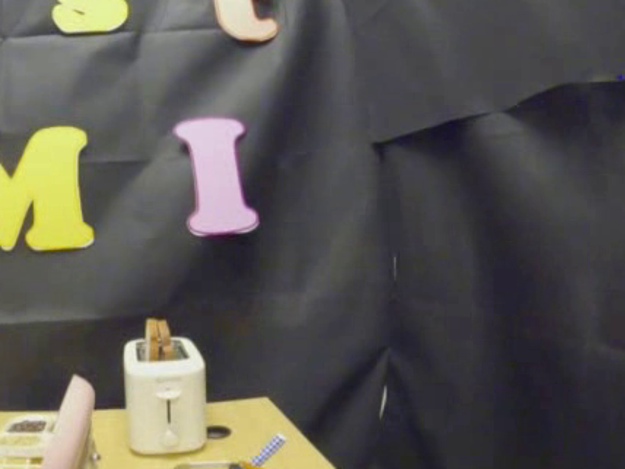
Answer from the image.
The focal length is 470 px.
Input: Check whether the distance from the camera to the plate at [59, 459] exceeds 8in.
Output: yes
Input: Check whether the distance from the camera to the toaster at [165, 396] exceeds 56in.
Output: no
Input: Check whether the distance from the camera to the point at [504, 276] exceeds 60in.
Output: no
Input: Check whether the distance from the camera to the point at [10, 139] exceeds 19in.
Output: yes
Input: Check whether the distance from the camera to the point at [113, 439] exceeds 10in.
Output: yes
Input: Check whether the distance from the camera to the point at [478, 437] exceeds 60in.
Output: no
